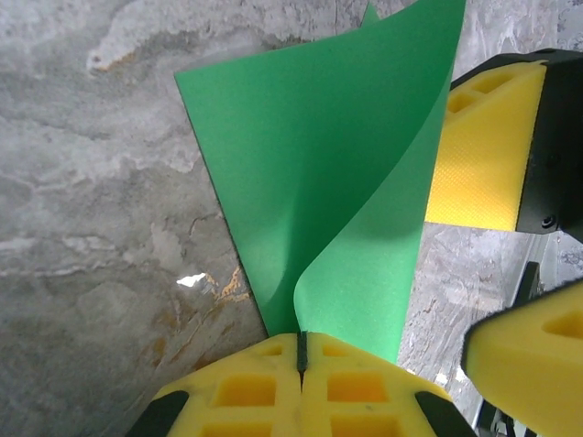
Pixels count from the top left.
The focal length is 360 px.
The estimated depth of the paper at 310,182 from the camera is 3.6 in.
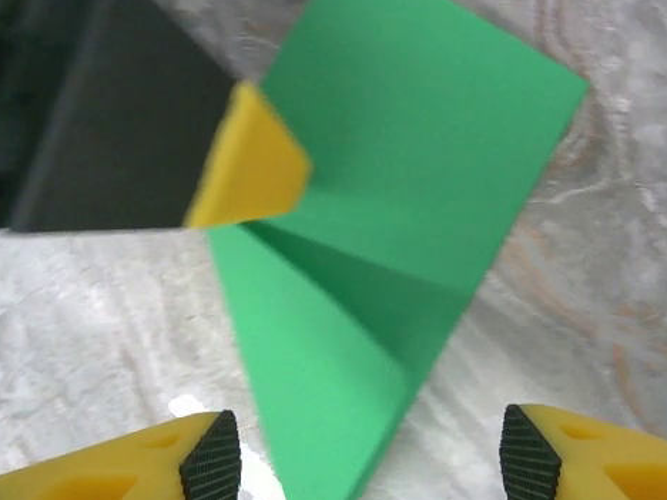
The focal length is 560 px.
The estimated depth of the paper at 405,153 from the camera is 8.1 in.
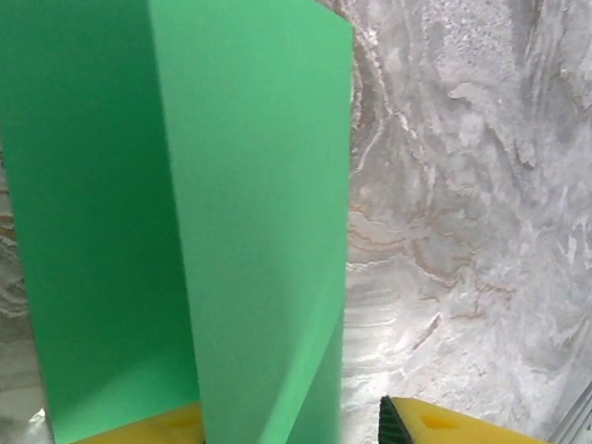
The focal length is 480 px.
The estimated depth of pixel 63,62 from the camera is 3.3 in.
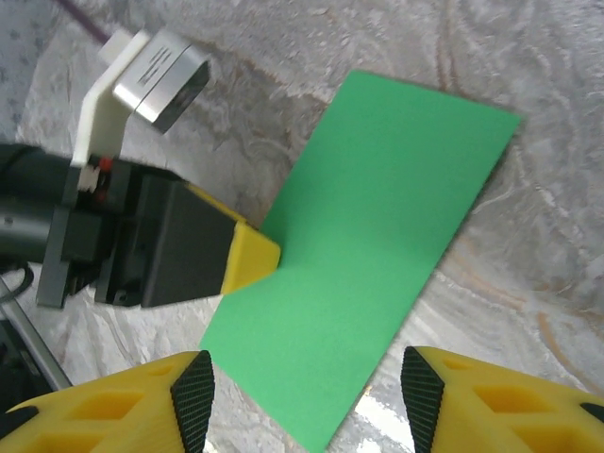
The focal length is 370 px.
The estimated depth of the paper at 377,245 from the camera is 7.4 in.
